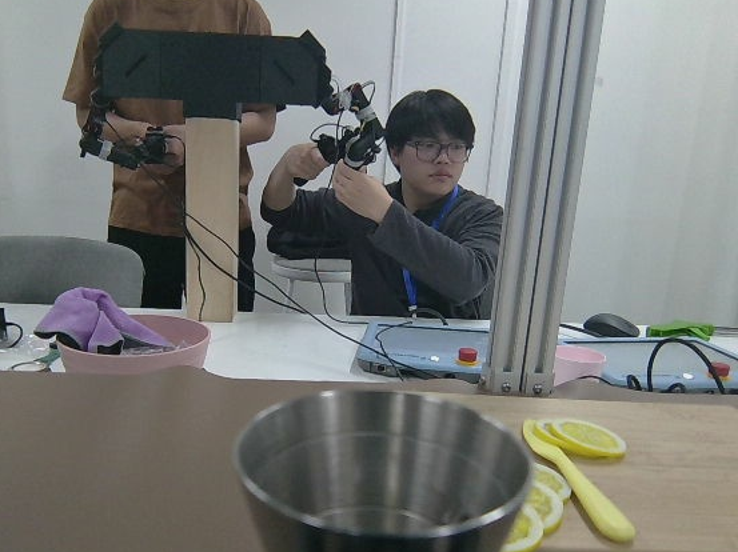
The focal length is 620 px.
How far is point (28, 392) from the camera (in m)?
0.59
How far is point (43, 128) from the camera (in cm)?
237.1
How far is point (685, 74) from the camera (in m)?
2.39
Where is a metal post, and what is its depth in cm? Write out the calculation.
Location: (567, 10)
Edge pixels: (508, 182), (577, 191)
Apparent size = sqrt((577 - 508)^2 + (191 - 182)^2) = 70 px
Real size: about 6.5 cm
Distance from the camera = focal length * real size / apparent size = 620 * 6.5 / 70 = 57.6 cm
